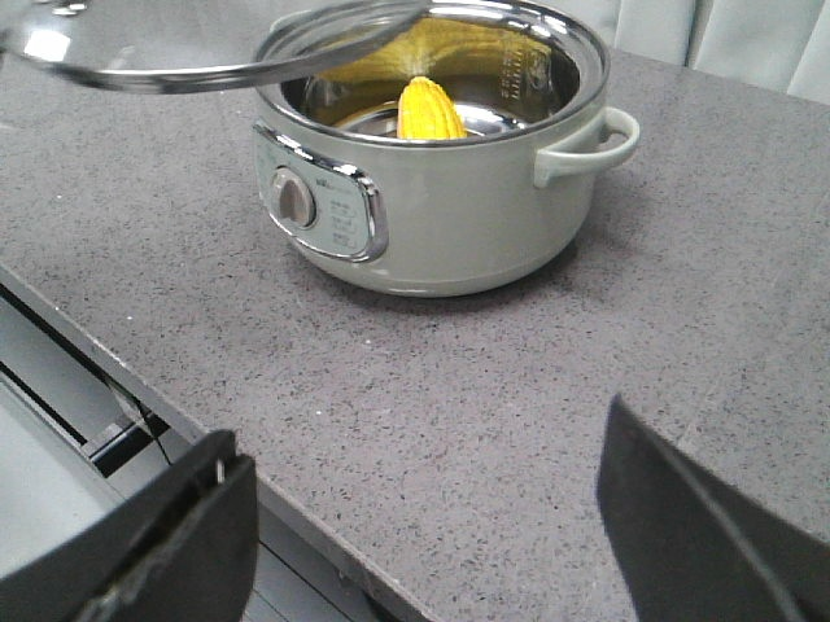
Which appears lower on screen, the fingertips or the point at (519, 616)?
the point at (519, 616)

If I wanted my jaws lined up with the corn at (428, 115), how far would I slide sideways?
0.7 cm to the right

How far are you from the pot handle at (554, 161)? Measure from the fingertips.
28.3 cm

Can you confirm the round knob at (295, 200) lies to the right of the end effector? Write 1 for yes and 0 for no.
0

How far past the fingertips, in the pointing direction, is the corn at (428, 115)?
37.8 cm

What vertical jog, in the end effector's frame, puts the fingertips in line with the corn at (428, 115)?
3.1 cm up

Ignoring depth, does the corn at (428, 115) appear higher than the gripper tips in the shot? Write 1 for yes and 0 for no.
1

